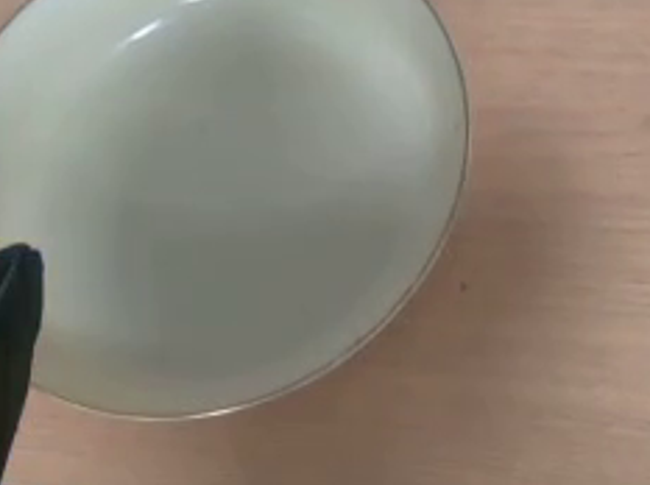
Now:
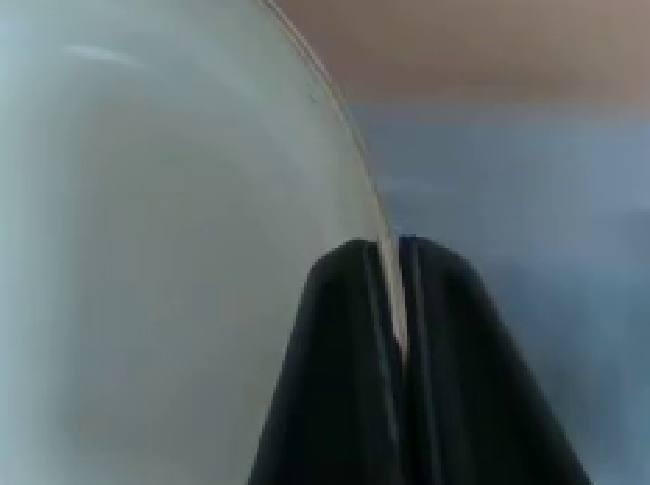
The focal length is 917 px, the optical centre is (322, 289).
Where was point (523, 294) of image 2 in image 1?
out of view
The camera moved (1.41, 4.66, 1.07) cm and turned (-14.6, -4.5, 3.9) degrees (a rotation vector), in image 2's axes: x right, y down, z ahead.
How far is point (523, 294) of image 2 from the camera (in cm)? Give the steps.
Same point in image 1: out of view, so can't triangulate
Estimated depth ≈ 89.9 cm
